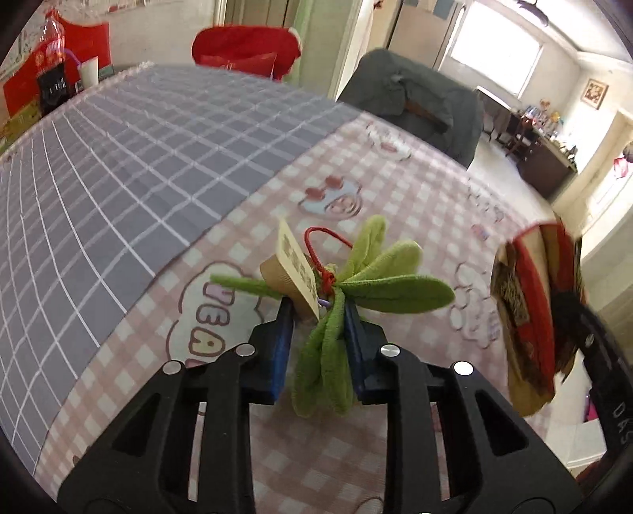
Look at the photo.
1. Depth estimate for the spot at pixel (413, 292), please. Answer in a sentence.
The depth is 108 mm.
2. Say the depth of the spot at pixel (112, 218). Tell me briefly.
Around 151 mm.
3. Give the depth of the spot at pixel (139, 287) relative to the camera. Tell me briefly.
129 mm or so.
